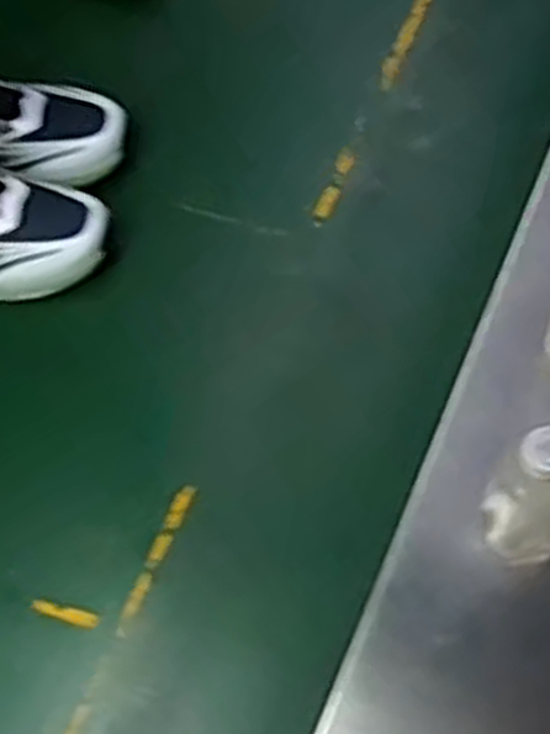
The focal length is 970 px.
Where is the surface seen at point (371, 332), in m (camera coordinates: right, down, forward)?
(0.088, -0.030, 0.869)

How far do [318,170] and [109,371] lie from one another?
26.2 cm

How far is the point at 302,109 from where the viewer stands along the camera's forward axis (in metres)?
0.933

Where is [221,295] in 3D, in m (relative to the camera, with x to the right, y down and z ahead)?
(-0.045, -0.062, 0.867)

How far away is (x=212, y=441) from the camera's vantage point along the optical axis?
2.761 feet

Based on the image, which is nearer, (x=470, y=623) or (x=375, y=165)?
(x=470, y=623)

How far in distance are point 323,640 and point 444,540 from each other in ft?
0.473

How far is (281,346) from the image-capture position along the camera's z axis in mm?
854

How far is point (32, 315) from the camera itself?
86.8 cm

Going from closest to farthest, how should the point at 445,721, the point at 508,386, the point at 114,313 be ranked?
the point at 445,721 < the point at 508,386 < the point at 114,313

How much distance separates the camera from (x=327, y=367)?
856 mm

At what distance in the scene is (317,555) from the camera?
815 millimetres

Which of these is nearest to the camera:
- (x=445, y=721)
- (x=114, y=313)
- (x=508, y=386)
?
(x=445, y=721)

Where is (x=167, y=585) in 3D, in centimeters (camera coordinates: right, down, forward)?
(-8.3, 17.2, 76.8)

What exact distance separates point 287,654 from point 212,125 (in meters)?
0.491

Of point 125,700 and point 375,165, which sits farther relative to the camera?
point 375,165

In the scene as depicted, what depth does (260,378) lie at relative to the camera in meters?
0.848

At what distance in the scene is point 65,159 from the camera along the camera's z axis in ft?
2.887

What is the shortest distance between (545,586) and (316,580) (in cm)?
19.7

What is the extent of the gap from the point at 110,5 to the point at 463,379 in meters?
0.546

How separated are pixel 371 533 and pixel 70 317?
0.322m

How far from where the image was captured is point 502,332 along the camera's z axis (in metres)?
0.788

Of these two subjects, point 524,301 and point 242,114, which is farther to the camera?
point 242,114
